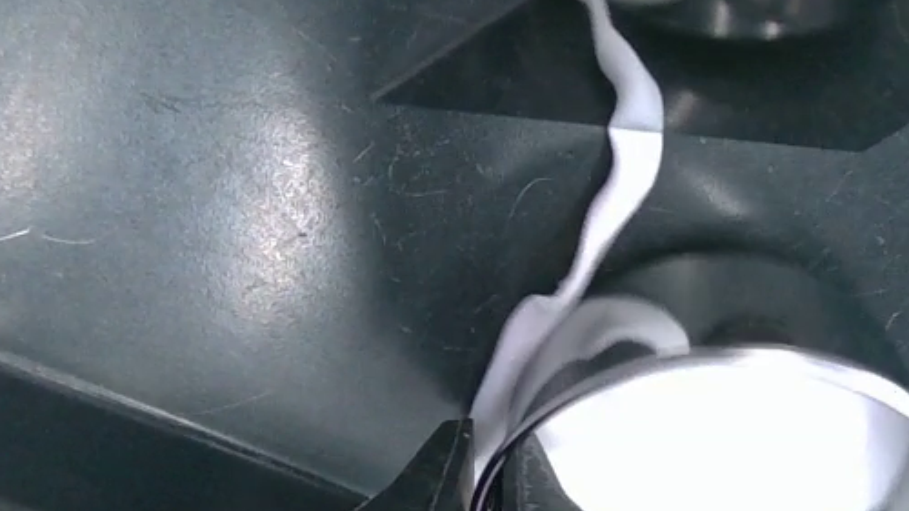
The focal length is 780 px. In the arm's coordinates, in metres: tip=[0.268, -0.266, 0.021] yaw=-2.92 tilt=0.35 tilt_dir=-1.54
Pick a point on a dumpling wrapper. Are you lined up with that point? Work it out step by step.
Dumpling wrapper: pixel (739, 457)
Spot straight below the gripper: (487, 411)
Error right in the picture ≈ 0.047 m
Error up in the picture ≈ -0.001 m
Picture right, in the arm's axes = (cos(yaw), sin(yaw)) = (cos(-2.92), sin(-2.92)) = (-0.976, -0.220)
Picture up, in the arm's axes = (-sin(yaw), cos(yaw)) = (0.220, -0.976)
Move = error right × picture right + error up × picture up = 0.047 × (-0.976, -0.220) + (-0.001) × (0.220, -0.976) = (-0.046, -0.009) m
Goal = tip + move = (0.268, -0.266) + (-0.046, -0.009) = (0.222, -0.275) m
Length of the move = √((-0.046)² + (-0.009)²) = 0.047 m
Lined up (within 0.02 m)? 0.047 ≥ 0.02, so no
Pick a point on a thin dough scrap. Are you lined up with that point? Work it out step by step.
Thin dough scrap: pixel (626, 168)
Spot straight below the gripper: (487, 411)
Error right in the picture ≈ 0.025 m
Error up in the picture ≈ 0.050 m
Picture right, in the arm's axes = (cos(yaw), sin(yaw)) = (cos(-2.92), sin(-2.92)) = (-0.976, -0.220)
Picture up, in the arm's axes = (-sin(yaw), cos(yaw)) = (0.220, -0.976)
Move = error right × picture right + error up × picture up = 0.025 × (-0.976, -0.220) + 0.050 × (0.220, -0.976) = (-0.013, -0.054) m
Goal = tip + move = (0.268, -0.266) + (-0.013, -0.054) = (0.255, -0.320) m
Length of the move = √((-0.013)² + (-0.054)²) = 0.056 m
Lined up (within 0.02 m)? 0.056 ≥ 0.02, so no
